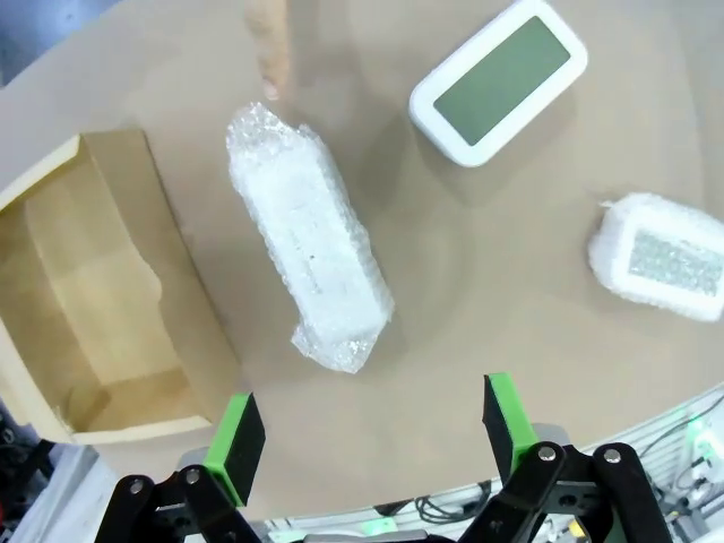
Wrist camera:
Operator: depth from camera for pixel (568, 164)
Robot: 312 millimetres
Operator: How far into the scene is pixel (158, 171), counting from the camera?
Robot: 317 millimetres
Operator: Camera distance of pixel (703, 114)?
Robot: 286 millimetres
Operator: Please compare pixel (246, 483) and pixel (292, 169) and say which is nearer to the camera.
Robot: Pixel (246, 483)
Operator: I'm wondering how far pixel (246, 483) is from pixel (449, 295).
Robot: 266 millimetres
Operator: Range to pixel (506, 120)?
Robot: 260 millimetres
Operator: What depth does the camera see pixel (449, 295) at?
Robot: 353 millimetres
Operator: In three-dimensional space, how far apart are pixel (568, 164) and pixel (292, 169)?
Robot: 230 millimetres
